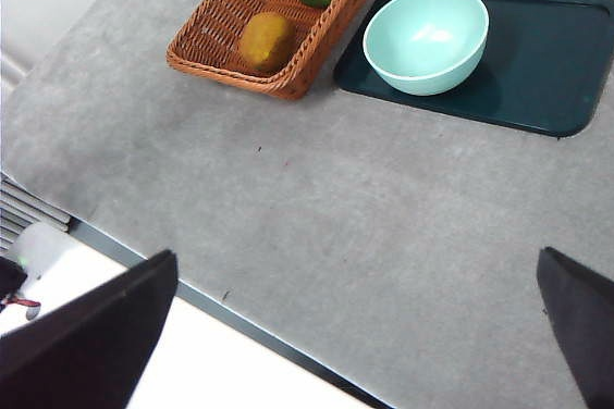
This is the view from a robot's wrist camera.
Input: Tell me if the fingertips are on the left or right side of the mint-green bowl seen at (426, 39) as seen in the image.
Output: Left
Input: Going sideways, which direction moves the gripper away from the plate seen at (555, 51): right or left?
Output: Left
